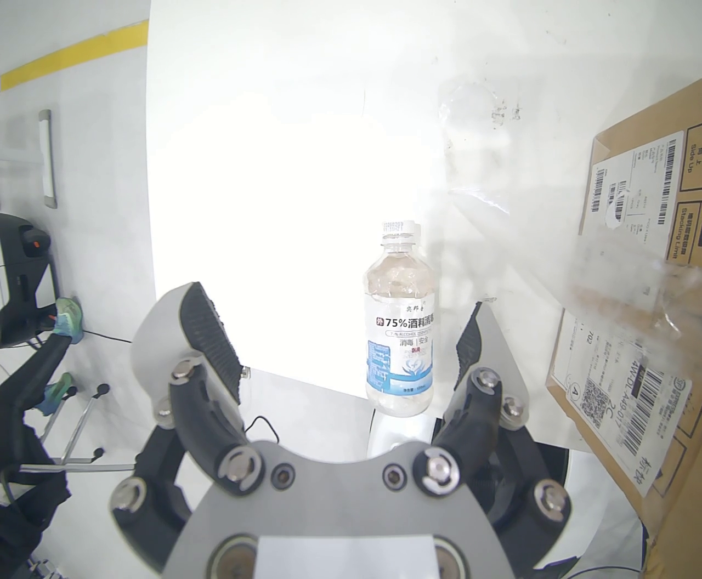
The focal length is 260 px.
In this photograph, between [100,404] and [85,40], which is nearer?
[85,40]

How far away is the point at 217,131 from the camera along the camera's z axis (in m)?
0.293

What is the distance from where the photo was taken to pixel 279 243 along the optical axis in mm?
303

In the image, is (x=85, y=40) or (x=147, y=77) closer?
(x=147, y=77)

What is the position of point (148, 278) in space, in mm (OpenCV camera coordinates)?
(-900, -67, 1187)

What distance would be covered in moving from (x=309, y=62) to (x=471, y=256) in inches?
9.84

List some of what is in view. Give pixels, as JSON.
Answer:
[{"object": "crumpled clear plastic bag", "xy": [492, 181]}, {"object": "clear bottle", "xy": [400, 335]}]

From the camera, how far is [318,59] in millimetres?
247

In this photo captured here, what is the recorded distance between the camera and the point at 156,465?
70 mm

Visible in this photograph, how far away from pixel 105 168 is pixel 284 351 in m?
1.421

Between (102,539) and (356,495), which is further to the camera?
(102,539)

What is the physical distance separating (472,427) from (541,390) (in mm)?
262

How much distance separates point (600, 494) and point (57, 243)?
7.854ft

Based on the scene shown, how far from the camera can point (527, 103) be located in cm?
21.0

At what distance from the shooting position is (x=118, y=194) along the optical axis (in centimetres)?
113.0

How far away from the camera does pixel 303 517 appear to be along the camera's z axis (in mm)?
53

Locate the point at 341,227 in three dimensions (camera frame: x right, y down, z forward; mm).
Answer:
(-1, -69, 279)

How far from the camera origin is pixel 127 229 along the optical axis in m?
1.158
